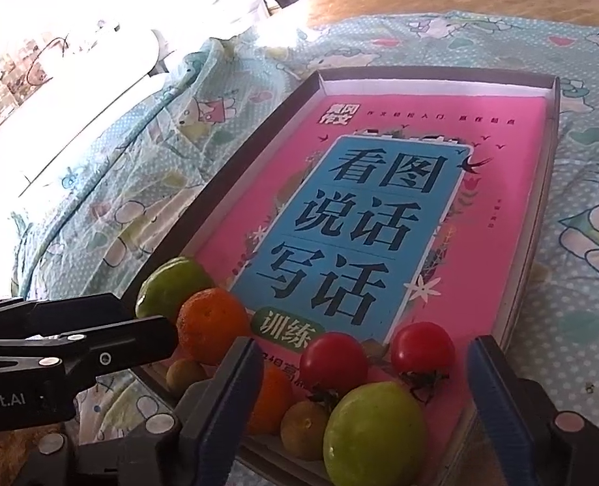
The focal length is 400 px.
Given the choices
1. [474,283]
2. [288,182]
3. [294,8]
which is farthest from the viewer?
[294,8]

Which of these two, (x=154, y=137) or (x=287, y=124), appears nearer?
(x=287, y=124)

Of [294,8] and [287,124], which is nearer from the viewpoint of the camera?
[287,124]

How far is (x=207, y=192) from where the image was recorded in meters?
0.297

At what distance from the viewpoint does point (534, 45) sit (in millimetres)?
333

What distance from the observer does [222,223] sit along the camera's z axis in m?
0.308

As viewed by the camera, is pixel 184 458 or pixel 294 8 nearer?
pixel 184 458

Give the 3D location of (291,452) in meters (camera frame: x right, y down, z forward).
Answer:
(-0.007, 0.089, 0.155)

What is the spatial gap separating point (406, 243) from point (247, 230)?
0.390ft

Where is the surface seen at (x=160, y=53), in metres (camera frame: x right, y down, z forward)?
(-0.500, -0.634, 1.205)

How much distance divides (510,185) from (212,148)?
290 mm

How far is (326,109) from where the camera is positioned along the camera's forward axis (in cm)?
35.7

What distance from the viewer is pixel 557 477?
0.056 meters

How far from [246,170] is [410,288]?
17.5cm

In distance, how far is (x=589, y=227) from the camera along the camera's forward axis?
0.610 ft

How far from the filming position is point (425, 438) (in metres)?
0.137

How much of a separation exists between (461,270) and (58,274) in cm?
36.9

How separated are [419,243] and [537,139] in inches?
4.72

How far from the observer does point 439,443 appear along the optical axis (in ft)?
0.484

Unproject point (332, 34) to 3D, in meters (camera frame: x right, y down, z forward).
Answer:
(0.036, -0.287, 0.500)

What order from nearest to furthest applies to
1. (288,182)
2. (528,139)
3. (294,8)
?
(528,139) → (288,182) → (294,8)

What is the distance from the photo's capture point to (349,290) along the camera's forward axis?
21.9cm

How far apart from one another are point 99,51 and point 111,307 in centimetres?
122.5
